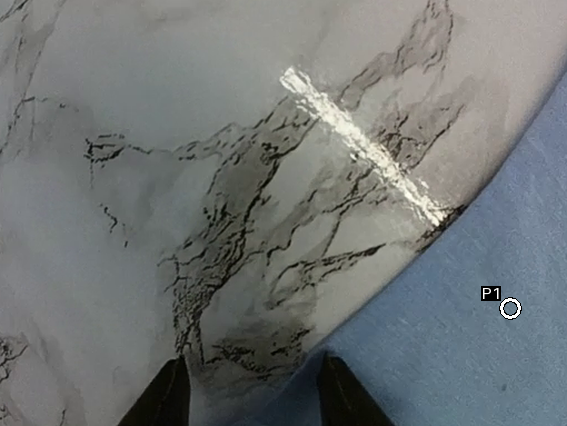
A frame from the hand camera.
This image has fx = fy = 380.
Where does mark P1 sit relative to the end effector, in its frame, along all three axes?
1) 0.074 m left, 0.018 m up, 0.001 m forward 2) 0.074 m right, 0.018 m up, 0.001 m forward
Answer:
2
